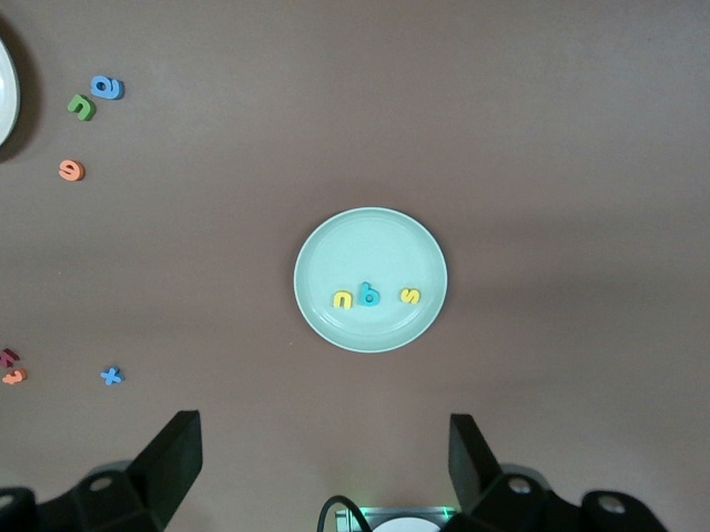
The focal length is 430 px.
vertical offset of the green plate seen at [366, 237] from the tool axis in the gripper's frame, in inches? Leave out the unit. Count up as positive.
+2.1

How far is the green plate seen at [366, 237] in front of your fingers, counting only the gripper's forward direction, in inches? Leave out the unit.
16.0

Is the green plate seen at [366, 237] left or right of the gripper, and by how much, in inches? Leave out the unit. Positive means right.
+1.0

